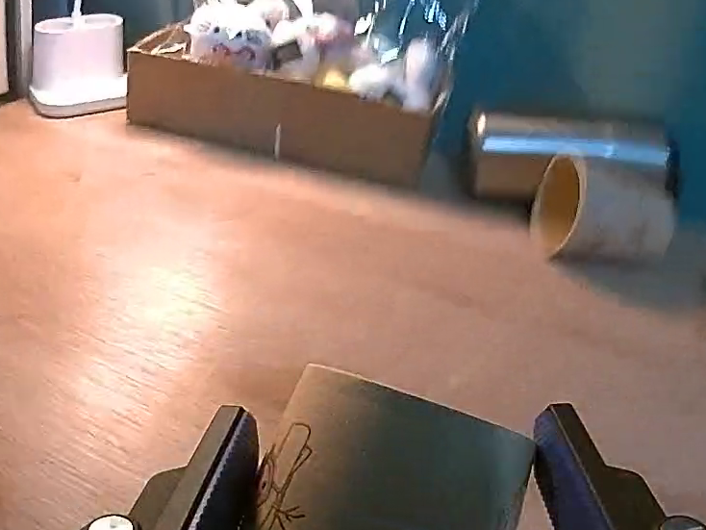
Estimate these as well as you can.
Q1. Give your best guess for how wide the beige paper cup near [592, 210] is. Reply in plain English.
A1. Somewhere near 6.3 centimeters.

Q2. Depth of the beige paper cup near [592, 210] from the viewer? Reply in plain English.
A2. Somewhere near 36.1 centimeters.

